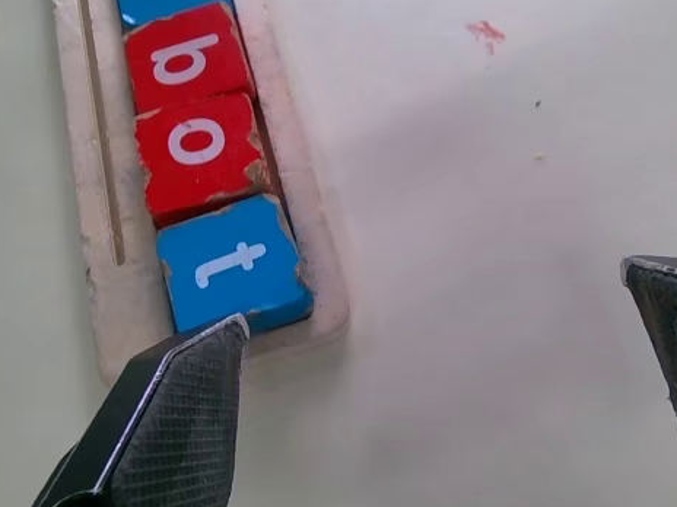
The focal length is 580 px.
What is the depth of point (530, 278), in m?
0.148
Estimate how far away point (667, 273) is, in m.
0.086
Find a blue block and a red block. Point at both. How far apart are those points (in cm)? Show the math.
Blue block: pixel (229, 258), depth: about 13.4 cm
Red block: pixel (187, 57), depth: about 15.3 cm
Gap across the image: about 5.7 cm
Depth gap = 15.3 - 13.4 = 1.9 cm
Total distance = sqrt(gap across the image^2 + depth gap^2) = sqrt(5.7^2 + 1.9^2) = 6.0 cm
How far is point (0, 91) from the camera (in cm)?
15.8
